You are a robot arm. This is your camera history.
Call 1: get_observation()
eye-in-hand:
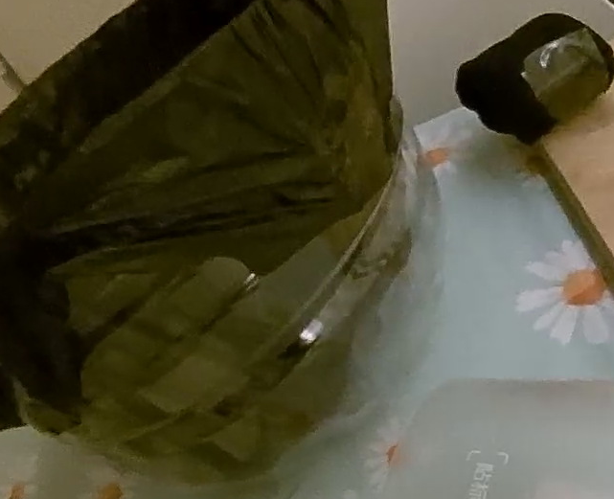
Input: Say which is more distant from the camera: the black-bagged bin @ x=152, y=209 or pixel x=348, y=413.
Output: Pixel x=348, y=413.
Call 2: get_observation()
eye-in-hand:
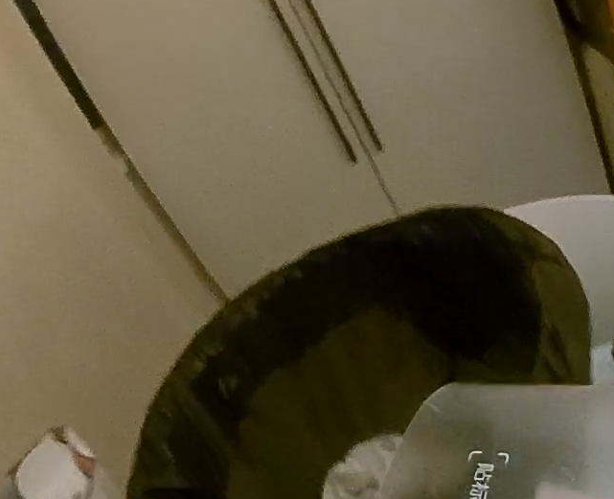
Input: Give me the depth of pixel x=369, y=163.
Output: Roughly 1.345 metres.
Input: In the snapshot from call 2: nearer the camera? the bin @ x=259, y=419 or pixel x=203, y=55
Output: The bin @ x=259, y=419.
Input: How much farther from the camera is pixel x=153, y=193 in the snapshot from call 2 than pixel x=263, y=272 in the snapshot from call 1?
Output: 1.223 metres.
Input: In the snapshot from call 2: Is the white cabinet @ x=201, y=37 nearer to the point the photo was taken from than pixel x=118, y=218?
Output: No.
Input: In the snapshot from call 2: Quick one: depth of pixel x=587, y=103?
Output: Roughly 1.209 metres.
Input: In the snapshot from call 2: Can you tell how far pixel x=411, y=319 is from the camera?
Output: Roughly 0.414 metres.
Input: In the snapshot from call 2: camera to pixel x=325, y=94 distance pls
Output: Roughly 1.268 metres.
